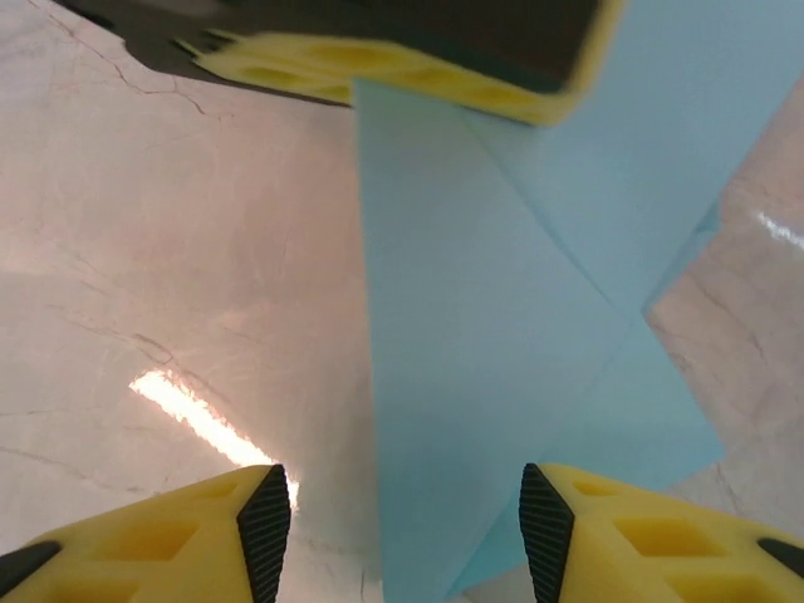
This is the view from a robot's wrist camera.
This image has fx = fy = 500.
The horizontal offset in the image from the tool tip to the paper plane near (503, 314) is 24 mm right.
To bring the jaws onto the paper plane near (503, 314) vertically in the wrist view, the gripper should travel 17 mm up.
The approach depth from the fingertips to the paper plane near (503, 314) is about 40 mm.
